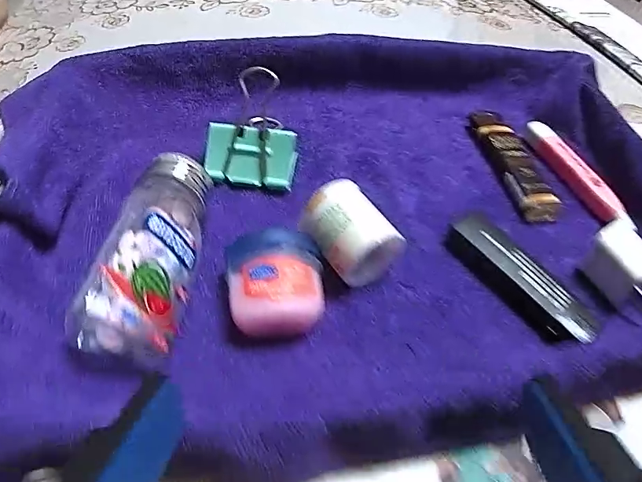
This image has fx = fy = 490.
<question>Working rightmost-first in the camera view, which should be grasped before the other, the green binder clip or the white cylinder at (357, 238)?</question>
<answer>the white cylinder</answer>
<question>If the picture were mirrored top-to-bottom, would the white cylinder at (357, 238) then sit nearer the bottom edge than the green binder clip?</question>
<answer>no</answer>
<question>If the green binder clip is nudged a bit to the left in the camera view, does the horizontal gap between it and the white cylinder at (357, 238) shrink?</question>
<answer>no</answer>
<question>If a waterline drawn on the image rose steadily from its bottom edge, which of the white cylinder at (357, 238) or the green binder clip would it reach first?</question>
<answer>the white cylinder</answer>
